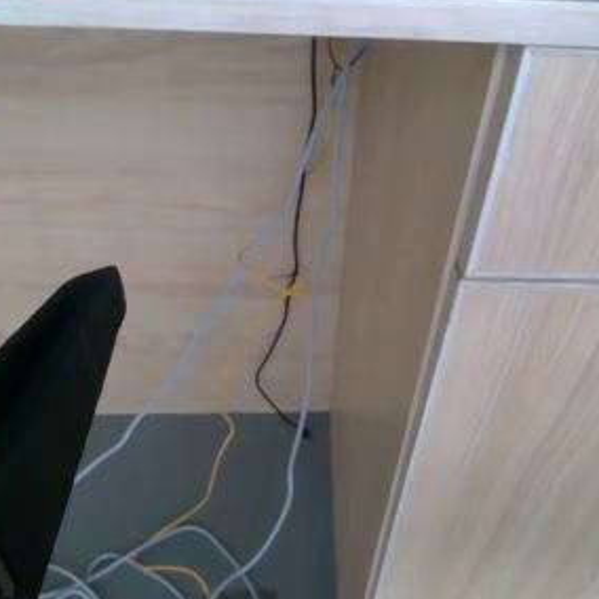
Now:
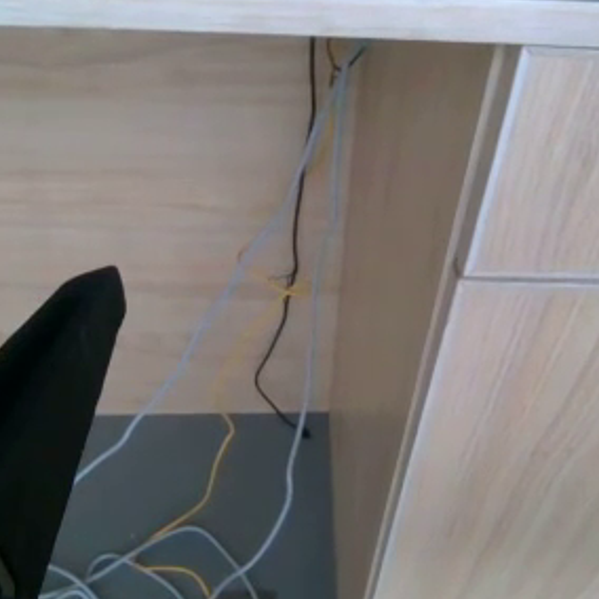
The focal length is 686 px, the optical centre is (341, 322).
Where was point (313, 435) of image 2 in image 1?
[313, 435]
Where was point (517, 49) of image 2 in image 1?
[520, 49]
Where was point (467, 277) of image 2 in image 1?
[468, 277]
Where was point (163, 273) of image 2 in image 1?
[164, 272]
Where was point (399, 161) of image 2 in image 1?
[400, 161]
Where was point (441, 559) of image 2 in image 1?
[442, 560]
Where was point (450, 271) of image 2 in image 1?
[451, 271]
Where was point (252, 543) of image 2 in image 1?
[252, 542]
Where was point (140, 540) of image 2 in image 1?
[140, 540]
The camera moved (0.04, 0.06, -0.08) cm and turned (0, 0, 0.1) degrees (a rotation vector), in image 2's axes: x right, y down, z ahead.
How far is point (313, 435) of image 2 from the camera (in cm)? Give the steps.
In image 1: (313, 435)
Lens distortion: small
With the camera's turn undone = (313, 435) rotated by (0, 0, -0.1) degrees = (313, 435)
Shift in x = 313 − 313 = 0 px, too small to triangulate
Depth ≈ 123.2 cm
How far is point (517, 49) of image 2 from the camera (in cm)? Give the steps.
In image 1: (520, 49)
Lens distortion: small
With the camera's turn undone = (520, 49) rotated by (0, 0, -0.1) degrees = (520, 49)
Shift in x = 520 − 517 = 3 px, too small to triangulate
Depth ≈ 29.7 cm
